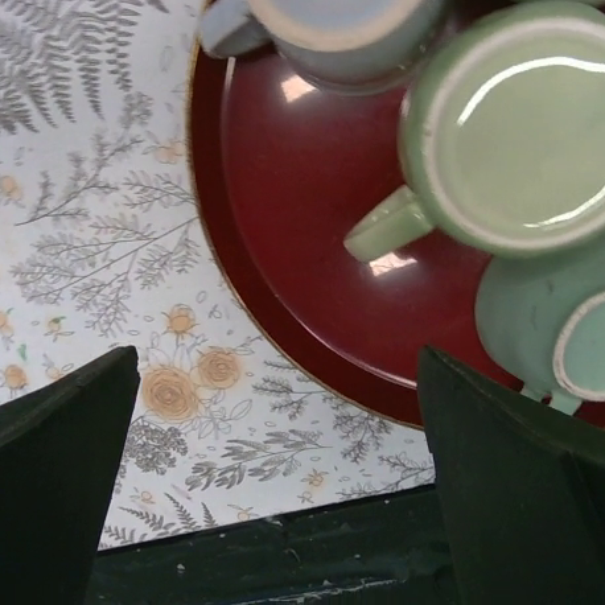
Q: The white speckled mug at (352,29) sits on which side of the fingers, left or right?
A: Right.
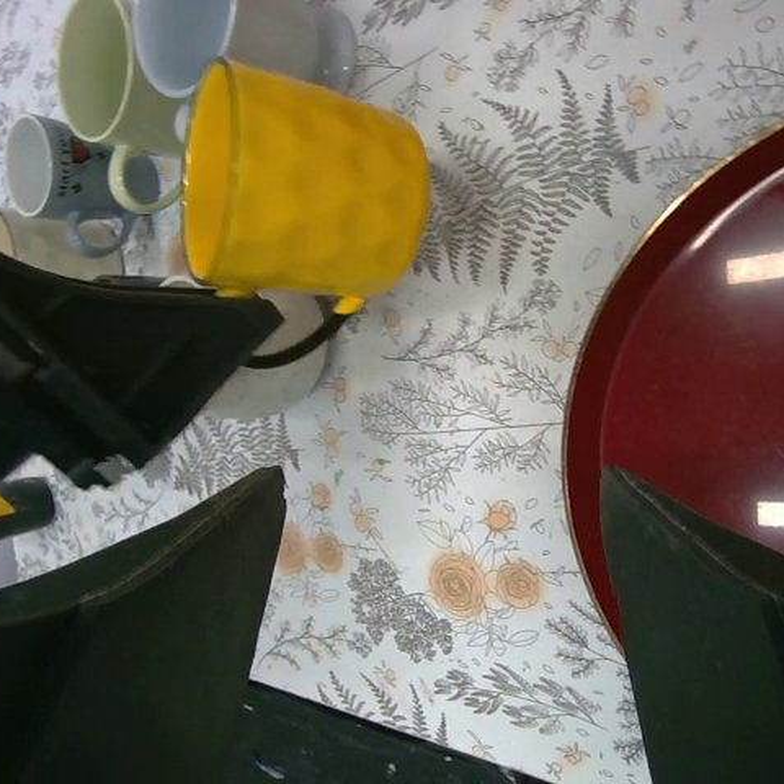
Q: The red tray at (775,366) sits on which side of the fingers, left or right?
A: Right.
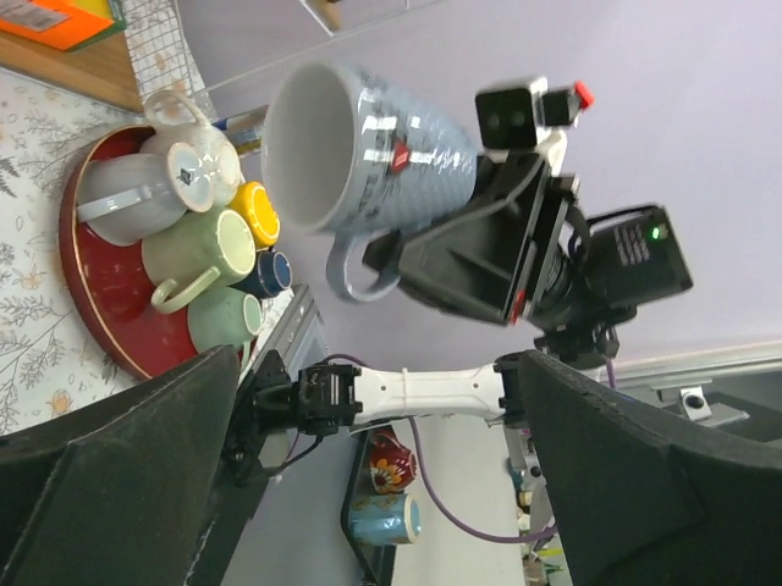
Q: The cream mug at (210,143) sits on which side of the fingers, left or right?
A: Left.
